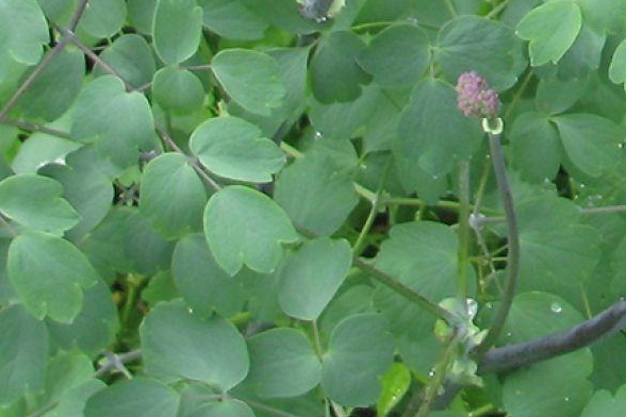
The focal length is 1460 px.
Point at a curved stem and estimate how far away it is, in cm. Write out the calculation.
Location: (511, 245)
Edge pixels: (483, 355), (498, 134)
Span in the image = √((498 − 483)² + (355 − 134)²) = 222 px
Actual span ≈ 5.5 cm
Distance = focal length × actual span ÷ span in the image = 1460 × 5.5 ÷ 222 = 36.2 cm
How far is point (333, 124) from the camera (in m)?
0.412
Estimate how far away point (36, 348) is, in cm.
37.0
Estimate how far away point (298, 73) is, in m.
0.388
